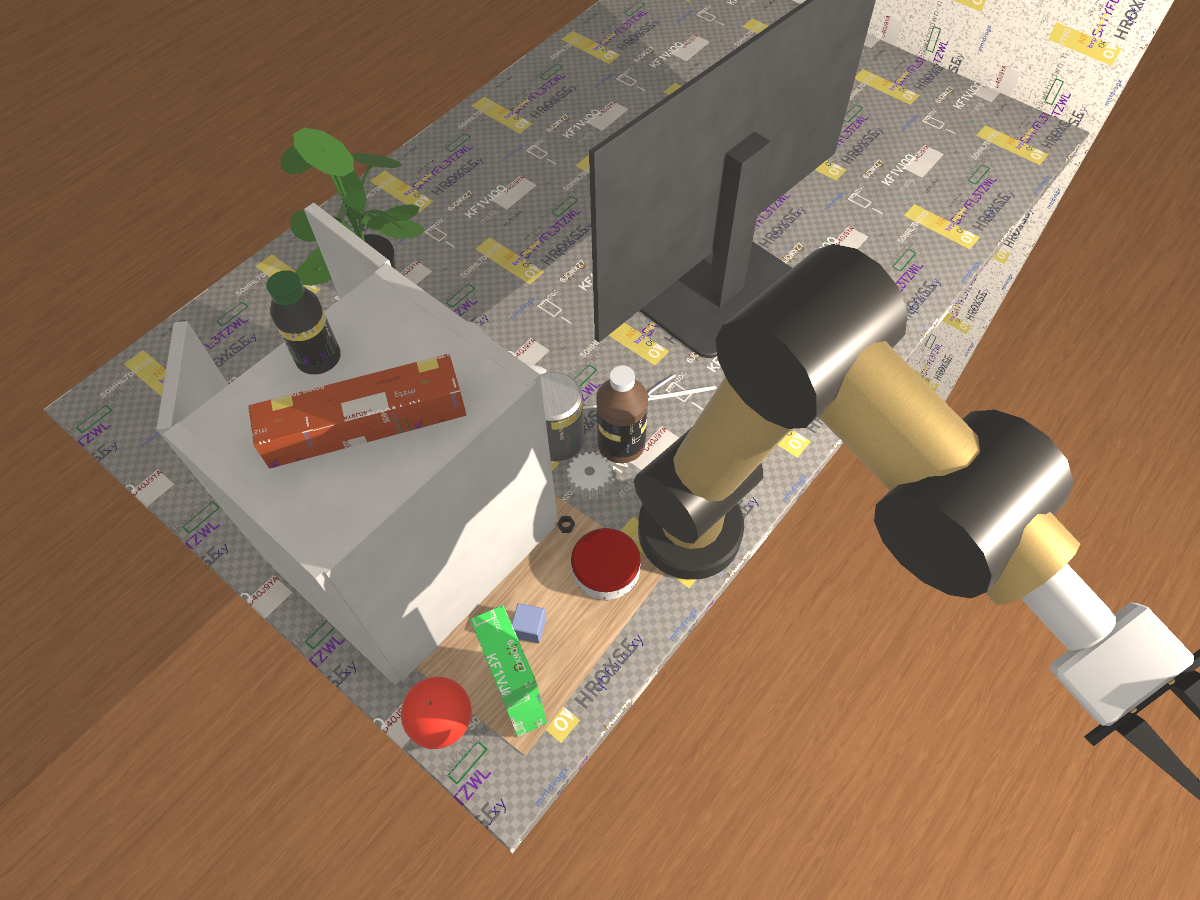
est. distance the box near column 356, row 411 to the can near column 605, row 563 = 39.7 cm
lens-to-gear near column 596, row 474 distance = 115.9 cm
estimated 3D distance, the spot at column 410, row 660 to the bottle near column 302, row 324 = 41.9 cm
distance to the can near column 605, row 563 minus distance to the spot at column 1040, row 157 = -40.4 cm
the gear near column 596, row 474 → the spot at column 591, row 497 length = 3.2 cm
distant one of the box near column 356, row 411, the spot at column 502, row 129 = the spot at column 502, row 129
